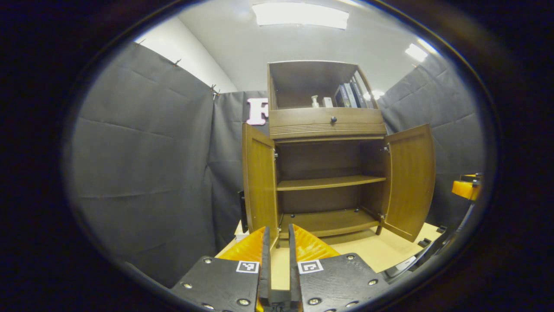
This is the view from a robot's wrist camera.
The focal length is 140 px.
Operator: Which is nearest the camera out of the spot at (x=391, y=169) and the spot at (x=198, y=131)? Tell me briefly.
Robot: The spot at (x=391, y=169), it seems.
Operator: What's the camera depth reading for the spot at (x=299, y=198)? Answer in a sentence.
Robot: The depth is 37.2 in.
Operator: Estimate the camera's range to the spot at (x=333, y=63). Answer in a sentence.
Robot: The spot at (x=333, y=63) sits about 28.2 in away.
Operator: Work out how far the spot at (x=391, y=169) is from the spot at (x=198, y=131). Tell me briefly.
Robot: Roughly 55.7 in.
